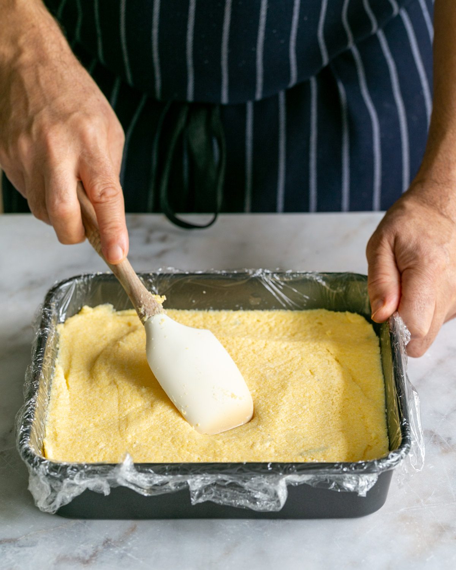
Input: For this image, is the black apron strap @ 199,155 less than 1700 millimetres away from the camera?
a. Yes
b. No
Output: a. Yes
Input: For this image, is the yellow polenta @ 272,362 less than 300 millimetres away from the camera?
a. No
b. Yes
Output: a. No
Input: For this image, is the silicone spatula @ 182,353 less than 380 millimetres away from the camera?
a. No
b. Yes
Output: a. No
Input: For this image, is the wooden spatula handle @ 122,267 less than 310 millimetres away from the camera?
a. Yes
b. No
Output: b. No
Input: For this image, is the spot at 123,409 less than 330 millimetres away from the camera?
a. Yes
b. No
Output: b. No
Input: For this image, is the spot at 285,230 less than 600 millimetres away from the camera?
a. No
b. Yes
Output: a. No
